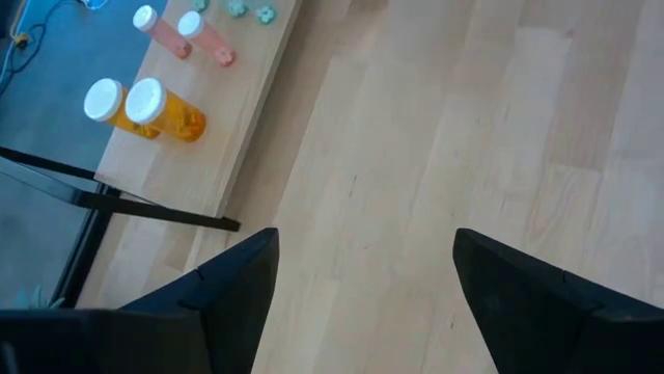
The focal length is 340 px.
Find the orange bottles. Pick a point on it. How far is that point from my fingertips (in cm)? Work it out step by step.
Where the fingertips would meet: pixel (366, 249), depth: about 11.0 cm
Orange bottles: pixel (145, 107), depth: about 31.2 cm
Ahead = object depth - fingertip depth = 31.2 - 11.0 = 20.2 cm
Right of the fingertips: about -18.7 cm
Down from the fingertips: about -9.7 cm
Straight-line distance = sqrt(ahead^2 + right^2 + down^2) = sqrt(20.2^2 + (-18.7)^2 + (-9.7)^2) = 29.2 cm
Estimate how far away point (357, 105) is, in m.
0.367
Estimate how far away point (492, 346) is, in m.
0.085
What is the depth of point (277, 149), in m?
0.388
